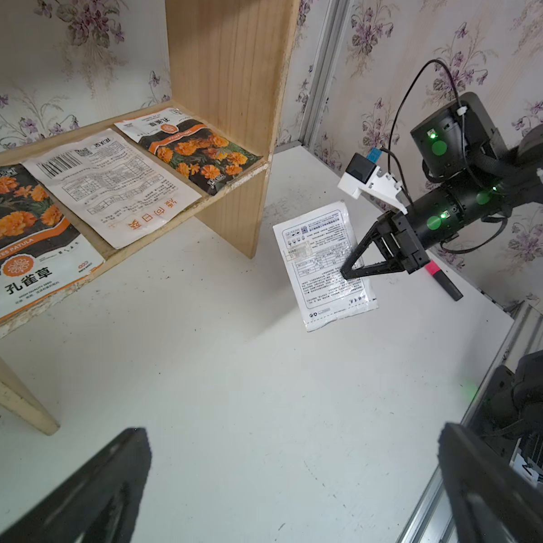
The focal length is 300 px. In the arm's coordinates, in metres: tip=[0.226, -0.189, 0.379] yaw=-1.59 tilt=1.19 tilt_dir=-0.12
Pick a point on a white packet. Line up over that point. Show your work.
White packet: pixel (317, 242)
Spot straight below the gripper: (223, 519)
Error right in the picture ≈ 0.074 m
Error up in the picture ≈ 0.268 m
Picture right, in the arm's axes = (cos(yaw), sin(yaw)) = (cos(-1.59), sin(-1.59)) = (-0.019, -1.000)
Picture up, in the arm's axes = (-sin(yaw), cos(yaw)) = (1.000, -0.019)
Move = error right × picture right + error up × picture up = 0.074 × (-0.019, -1.000) + 0.268 × (1.000, -0.019) = (0.267, -0.079) m
Goal = tip + move = (0.226, -0.189) + (0.267, -0.079) = (0.493, -0.268) m
Length of the move = √(0.267² + (-0.079)²) = 0.278 m
Already lined up (within 0.02 m)? 0.278 ≥ 0.02, so no
